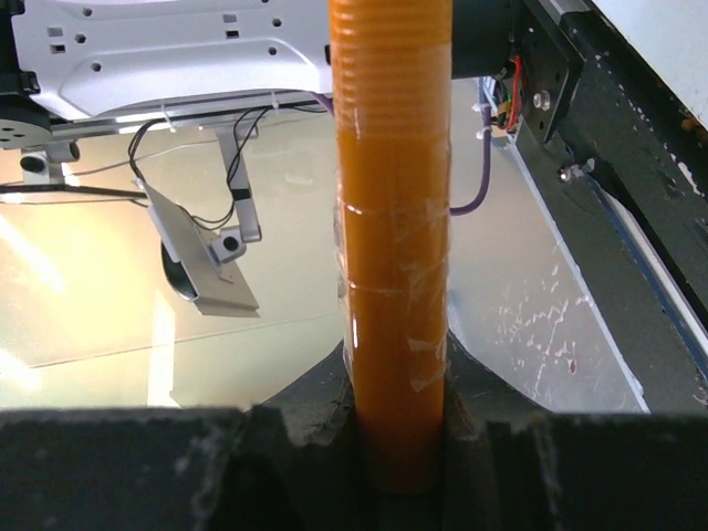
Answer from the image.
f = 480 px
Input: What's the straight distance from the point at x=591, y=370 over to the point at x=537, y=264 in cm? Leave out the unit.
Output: 10.3
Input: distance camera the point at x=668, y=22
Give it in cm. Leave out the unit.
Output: 21.5
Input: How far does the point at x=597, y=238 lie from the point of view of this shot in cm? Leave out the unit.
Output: 29.6
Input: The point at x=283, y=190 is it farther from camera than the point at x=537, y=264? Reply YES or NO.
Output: YES
